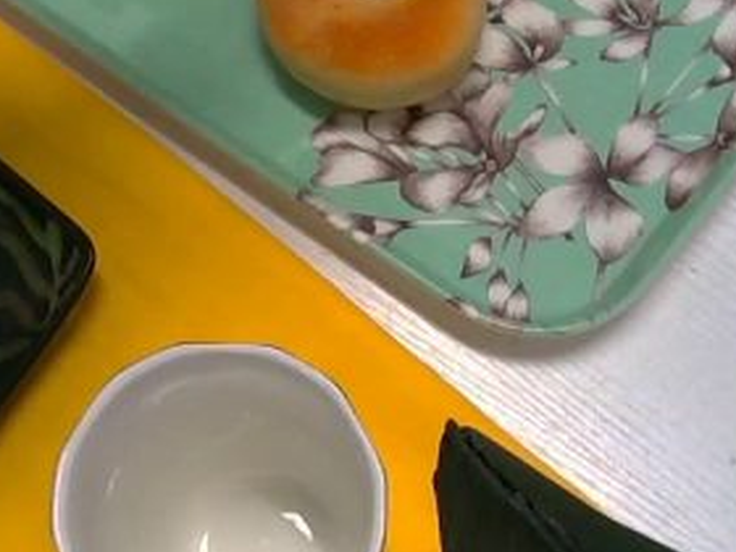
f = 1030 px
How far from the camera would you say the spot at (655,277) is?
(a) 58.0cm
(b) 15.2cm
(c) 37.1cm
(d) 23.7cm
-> c
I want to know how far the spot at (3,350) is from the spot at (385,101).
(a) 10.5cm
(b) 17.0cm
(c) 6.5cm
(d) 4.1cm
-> b
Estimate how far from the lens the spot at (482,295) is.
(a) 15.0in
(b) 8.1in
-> a
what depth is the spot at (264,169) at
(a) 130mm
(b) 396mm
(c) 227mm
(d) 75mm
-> b
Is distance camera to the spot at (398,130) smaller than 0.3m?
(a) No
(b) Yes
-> a
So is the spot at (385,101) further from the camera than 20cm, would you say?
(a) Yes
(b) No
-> a
